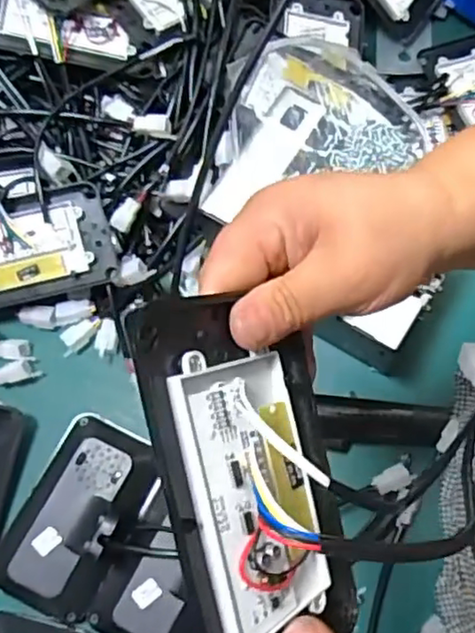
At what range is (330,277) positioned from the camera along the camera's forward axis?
10.19 inches

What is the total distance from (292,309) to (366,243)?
0.134 feet

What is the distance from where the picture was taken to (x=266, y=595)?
0.793 ft

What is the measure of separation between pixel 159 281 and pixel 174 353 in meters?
0.384

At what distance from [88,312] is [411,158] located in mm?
323

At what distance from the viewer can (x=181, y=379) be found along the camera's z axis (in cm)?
23.4

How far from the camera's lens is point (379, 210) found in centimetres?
26.4

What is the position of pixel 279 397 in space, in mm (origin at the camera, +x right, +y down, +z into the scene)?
(20, 36, 274)

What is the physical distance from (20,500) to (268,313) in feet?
1.336

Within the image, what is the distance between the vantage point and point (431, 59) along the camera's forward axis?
670 mm

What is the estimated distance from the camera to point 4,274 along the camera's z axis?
609mm

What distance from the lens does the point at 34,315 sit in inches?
24.54

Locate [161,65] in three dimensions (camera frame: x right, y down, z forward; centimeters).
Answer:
(-6.4, -23.0, 63.7)

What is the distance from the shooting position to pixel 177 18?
25.44 inches

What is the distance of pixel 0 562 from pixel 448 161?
1.583 ft

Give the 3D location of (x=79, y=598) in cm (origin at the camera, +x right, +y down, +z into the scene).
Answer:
(-12.7, 23.5, 53.5)

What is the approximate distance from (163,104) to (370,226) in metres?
0.425

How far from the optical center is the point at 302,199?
26.8 cm
